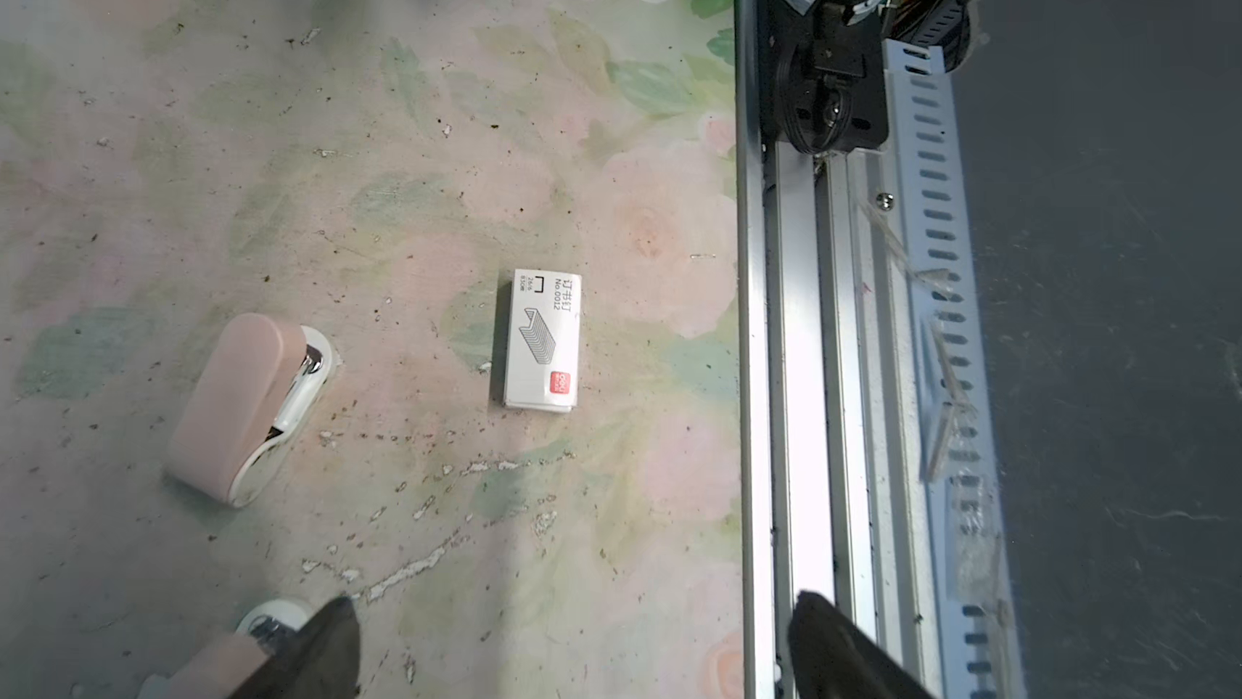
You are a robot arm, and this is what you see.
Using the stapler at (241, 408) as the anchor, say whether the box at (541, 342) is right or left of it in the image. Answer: right
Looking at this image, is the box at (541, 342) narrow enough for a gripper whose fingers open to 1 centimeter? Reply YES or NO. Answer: NO
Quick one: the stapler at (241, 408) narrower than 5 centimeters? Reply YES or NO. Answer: YES
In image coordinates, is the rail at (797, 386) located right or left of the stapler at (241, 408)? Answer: right
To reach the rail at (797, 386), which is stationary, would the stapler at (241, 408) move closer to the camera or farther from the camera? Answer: farther
